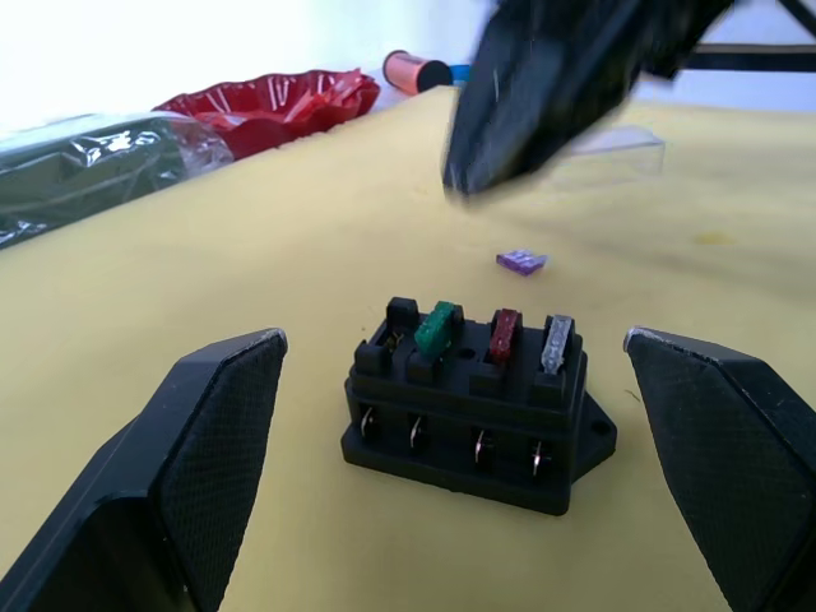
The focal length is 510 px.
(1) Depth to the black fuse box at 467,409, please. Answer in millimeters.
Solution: 136 mm
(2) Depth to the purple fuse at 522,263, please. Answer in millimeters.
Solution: 237 mm
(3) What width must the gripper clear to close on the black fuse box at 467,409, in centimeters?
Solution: 5.3 cm
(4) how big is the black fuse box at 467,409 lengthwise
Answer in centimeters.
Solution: 8.0 cm
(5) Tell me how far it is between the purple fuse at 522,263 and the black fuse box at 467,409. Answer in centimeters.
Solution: 11.7 cm
